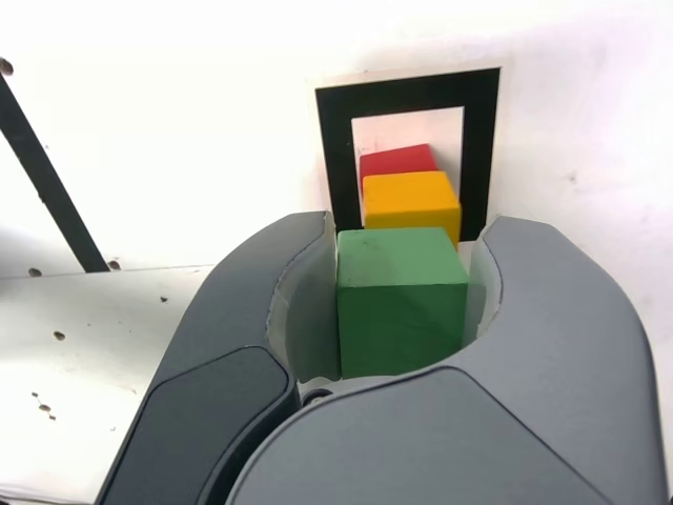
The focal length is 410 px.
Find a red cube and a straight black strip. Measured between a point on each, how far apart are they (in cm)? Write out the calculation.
Red cube: at (396, 161), depth ~ 22.9 cm
Straight black strip: at (42, 174), depth ~ 25.7 cm
Difference across the image ~ 22.0 cm
Depth difference = 25.7 - 22.9 = 2.8 cm
Total distance = sqrt(difference across the image**2 + depth difference**2) = sqrt(22.0**2 + 2.8**2) = 22.2 cm
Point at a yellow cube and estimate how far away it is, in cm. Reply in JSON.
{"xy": [412, 204], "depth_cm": 18.0}
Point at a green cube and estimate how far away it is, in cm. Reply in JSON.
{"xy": [401, 300], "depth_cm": 11.9}
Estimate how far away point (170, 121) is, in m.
0.235
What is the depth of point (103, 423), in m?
0.413
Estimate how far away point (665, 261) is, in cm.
27.2
